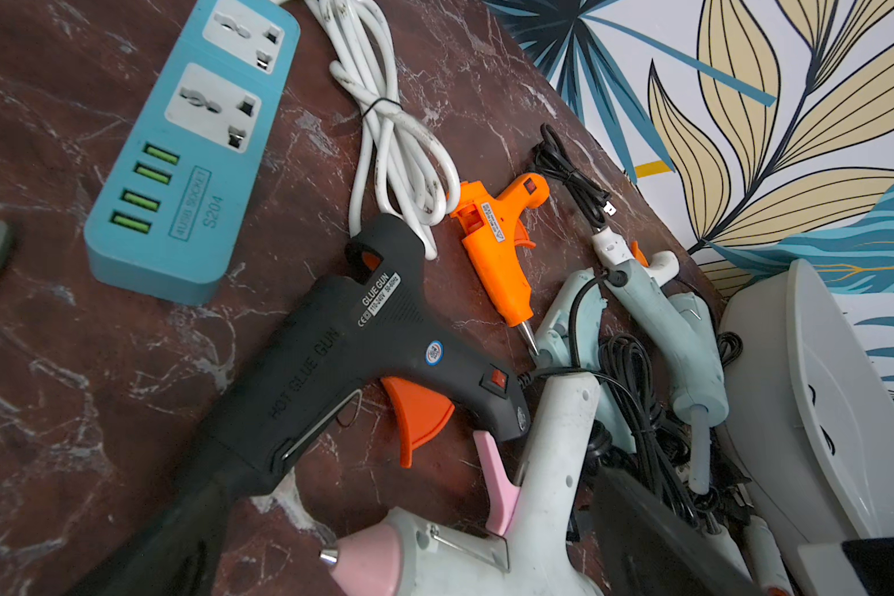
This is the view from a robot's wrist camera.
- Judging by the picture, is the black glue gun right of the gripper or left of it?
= left
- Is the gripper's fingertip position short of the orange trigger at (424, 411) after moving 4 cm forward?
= yep
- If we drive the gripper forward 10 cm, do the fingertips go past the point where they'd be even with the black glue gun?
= yep
